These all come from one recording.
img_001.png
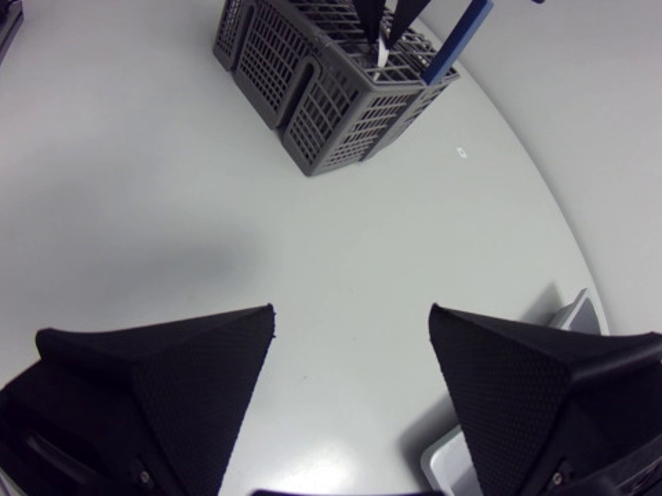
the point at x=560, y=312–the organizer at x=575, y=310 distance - 5.0 cm.
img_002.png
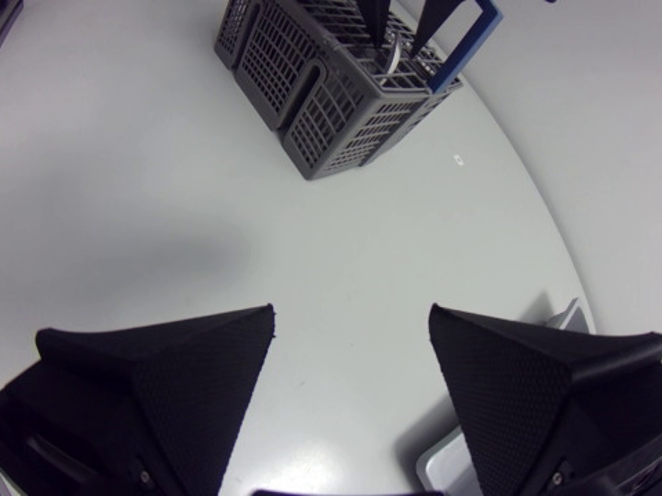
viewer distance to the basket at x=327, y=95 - 21.7 cm.
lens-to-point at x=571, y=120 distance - 45.5 cm.
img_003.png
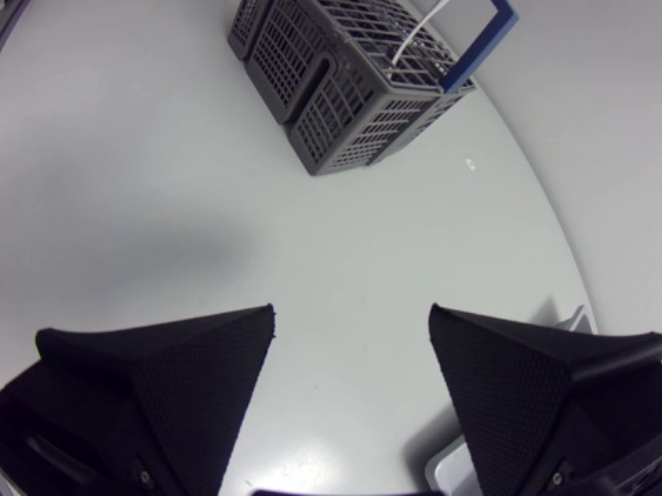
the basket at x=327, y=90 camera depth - 21.8 cm.
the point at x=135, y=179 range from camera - 20.0 cm.
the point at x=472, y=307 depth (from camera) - 31.2 cm.
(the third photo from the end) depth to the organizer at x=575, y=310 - 31.0 cm.
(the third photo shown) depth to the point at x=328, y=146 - 24.5 cm.
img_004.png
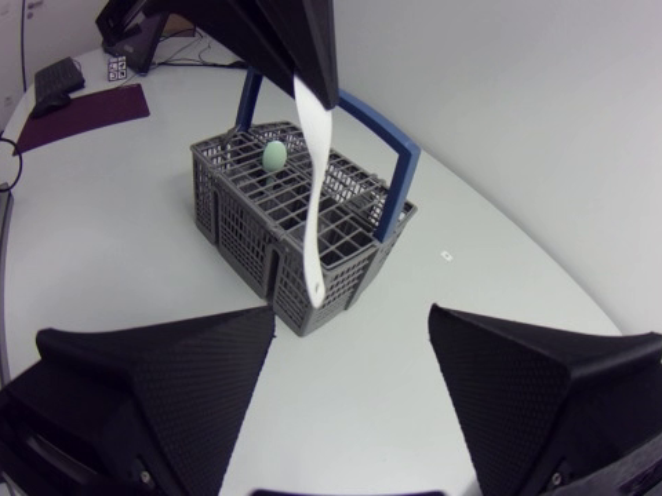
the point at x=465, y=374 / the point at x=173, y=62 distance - 115.9 cm.
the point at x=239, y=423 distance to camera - 8.6 cm.
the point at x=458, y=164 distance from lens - 68.7 cm.
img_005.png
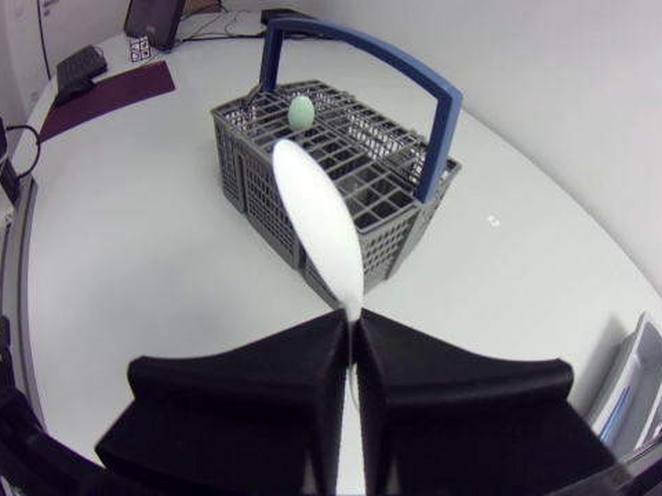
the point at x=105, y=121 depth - 46.5 cm.
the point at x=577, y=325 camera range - 31.2 cm.
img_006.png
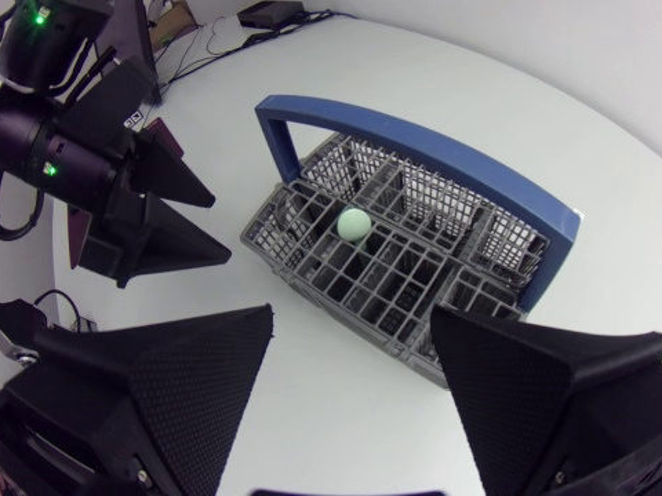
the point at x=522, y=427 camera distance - 5.1 cm.
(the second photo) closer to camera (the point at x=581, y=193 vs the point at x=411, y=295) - The point at x=411, y=295.
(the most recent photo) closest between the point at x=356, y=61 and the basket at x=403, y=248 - The basket at x=403, y=248.
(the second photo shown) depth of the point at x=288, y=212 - 26.3 cm.
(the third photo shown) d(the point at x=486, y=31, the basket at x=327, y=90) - 12.8 cm.
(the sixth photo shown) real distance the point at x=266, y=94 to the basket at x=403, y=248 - 50.5 cm.
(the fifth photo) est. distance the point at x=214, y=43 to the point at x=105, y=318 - 87.8 cm.
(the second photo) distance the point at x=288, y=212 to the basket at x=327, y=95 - 10.2 cm.
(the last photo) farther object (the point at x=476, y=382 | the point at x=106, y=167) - The point at x=106, y=167.
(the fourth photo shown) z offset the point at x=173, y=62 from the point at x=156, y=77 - 11.7 cm.
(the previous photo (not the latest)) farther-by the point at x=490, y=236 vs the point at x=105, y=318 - 13.4 cm.
